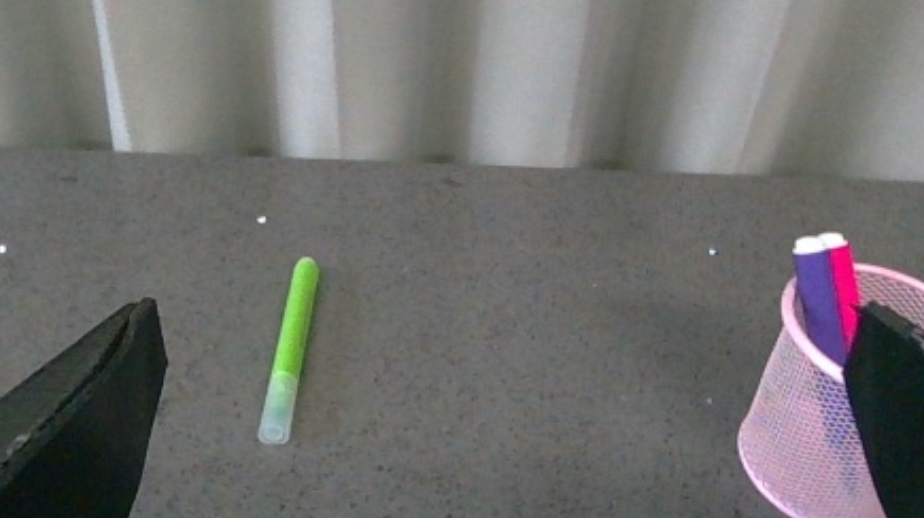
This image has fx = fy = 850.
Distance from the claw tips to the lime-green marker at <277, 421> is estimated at fourteen inches.
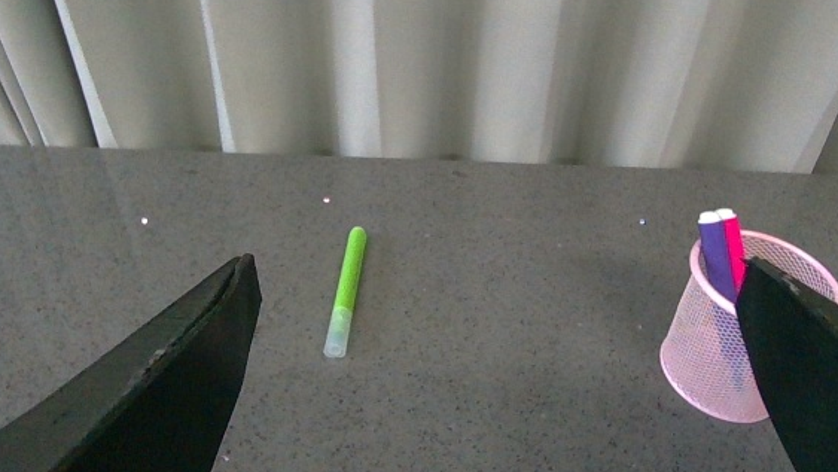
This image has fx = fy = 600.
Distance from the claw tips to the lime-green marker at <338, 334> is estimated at fourteen inches.
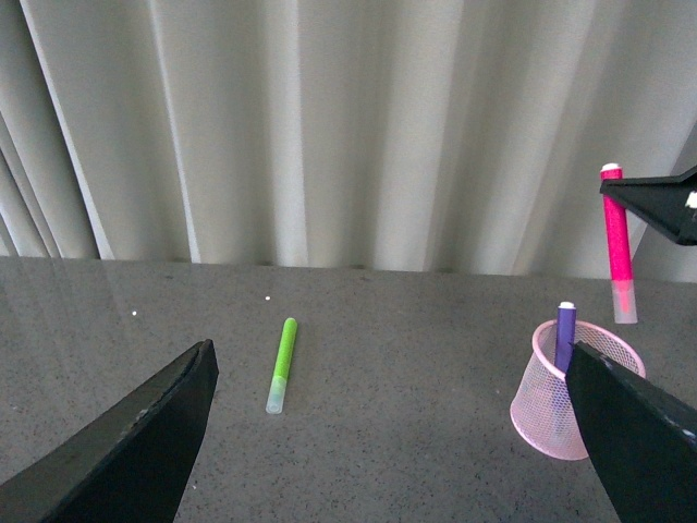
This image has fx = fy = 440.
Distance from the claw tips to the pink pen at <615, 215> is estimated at ten inches.
